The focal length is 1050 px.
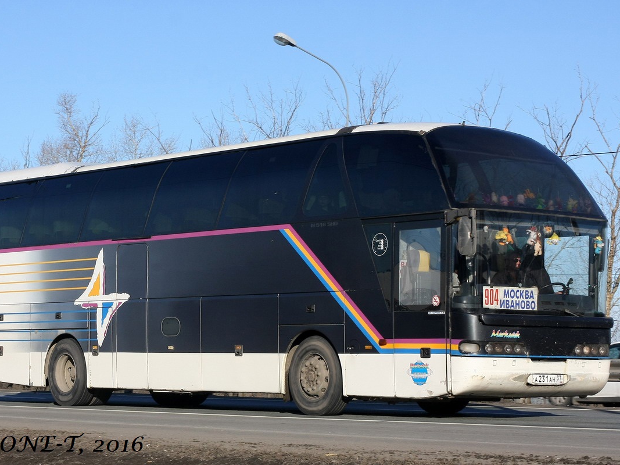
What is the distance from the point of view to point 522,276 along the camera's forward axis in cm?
1438

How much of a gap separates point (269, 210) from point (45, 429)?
5.02 metres

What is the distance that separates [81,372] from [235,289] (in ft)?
14.5

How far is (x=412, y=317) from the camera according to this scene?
14591 millimetres

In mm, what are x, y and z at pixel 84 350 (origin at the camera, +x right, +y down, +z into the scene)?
(-4278, 2244, 19897)

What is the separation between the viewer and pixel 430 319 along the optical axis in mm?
14360

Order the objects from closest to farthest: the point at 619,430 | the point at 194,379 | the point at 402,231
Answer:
the point at 619,430 → the point at 402,231 → the point at 194,379

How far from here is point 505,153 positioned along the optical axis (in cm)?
1536

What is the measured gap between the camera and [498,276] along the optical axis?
14215 mm

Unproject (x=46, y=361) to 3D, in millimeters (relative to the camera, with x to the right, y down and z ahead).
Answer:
(-5136, 2517, 20401)

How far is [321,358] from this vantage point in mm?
15957

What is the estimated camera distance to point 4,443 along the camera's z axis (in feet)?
41.4

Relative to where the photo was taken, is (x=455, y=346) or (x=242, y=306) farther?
(x=242, y=306)

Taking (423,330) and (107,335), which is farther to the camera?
(107,335)

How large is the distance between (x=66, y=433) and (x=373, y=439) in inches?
161

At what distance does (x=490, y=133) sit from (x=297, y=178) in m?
3.05

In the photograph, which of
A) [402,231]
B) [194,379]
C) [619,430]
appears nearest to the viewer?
[619,430]

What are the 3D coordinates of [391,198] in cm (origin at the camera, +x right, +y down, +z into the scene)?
(117, -48, 1501)

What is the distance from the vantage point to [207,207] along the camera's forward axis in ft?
58.4

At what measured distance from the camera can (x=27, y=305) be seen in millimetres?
20739

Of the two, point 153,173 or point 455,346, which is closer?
point 455,346

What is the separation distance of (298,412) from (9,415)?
15.6ft

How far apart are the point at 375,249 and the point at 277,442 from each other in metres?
4.22
